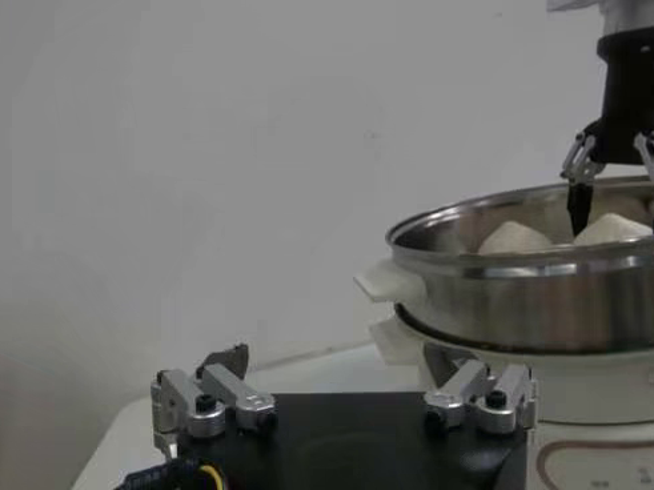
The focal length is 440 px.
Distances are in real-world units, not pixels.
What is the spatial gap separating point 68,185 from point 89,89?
142 millimetres

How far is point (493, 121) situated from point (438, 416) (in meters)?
0.632

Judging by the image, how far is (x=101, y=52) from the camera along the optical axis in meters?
0.608

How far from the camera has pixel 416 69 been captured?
2.179 ft

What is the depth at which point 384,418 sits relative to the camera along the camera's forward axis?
161mm

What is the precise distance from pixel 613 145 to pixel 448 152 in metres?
0.291

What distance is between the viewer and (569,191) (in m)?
0.472

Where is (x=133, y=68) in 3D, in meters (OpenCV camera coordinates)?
(-0.276, -0.252, 0.616)

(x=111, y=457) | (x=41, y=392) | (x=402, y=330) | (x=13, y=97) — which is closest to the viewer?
(x=402, y=330)

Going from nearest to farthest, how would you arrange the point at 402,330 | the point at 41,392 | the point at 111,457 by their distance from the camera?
the point at 402,330
the point at 111,457
the point at 41,392

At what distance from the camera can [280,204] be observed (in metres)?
0.674

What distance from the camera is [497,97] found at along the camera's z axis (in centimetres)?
68.6

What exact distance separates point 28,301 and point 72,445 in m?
0.249

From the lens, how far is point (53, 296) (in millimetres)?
654

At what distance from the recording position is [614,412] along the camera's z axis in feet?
0.974

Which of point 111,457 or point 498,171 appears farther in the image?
point 498,171

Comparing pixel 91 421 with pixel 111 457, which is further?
pixel 91 421

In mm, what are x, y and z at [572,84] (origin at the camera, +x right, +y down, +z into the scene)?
(386, -252, 697)

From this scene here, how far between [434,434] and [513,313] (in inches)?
7.01

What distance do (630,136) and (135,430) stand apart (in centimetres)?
66.6

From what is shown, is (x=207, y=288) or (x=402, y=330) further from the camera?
(x=207, y=288)

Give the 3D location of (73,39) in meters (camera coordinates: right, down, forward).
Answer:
(-0.355, -0.288, 0.600)

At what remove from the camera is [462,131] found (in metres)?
0.689
